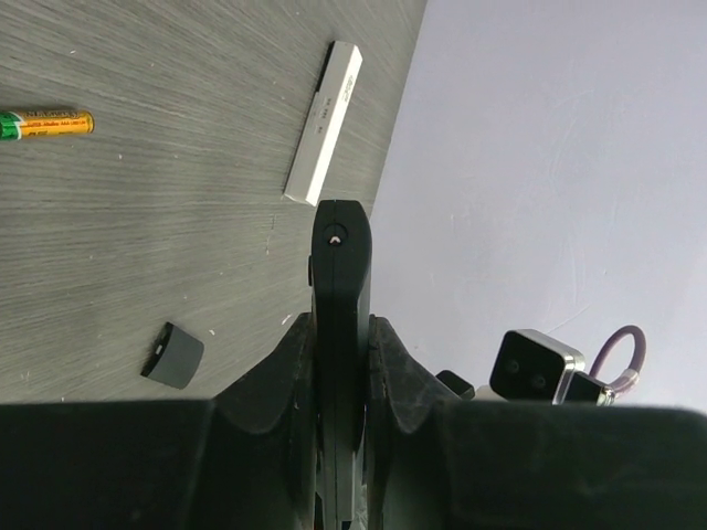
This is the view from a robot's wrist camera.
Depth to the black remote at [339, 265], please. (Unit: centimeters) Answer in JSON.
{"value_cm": 10.3}
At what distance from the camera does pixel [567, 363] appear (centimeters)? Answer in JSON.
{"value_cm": 26.0}
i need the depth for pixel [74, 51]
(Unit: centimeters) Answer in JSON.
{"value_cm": 19.8}
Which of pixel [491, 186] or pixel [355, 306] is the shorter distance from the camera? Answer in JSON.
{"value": "pixel [355, 306]"}
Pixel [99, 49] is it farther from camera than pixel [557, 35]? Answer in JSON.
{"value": false}
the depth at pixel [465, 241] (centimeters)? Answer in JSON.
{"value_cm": 79.7}
